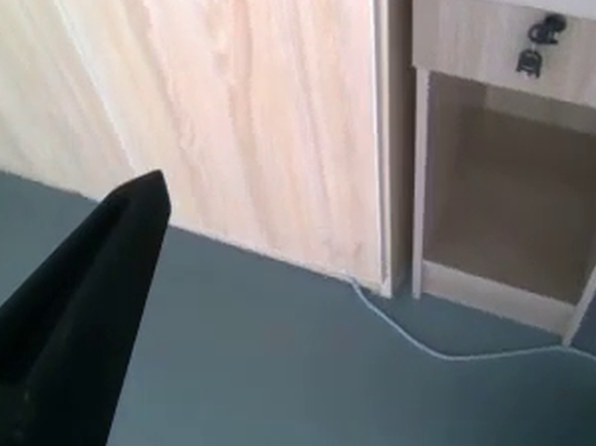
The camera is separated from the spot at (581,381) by 39 in.
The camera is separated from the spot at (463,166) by 43 in.
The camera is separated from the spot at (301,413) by 40 in.
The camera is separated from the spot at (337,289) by 44 in.
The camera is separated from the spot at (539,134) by 44 in.
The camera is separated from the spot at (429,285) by 42 in.
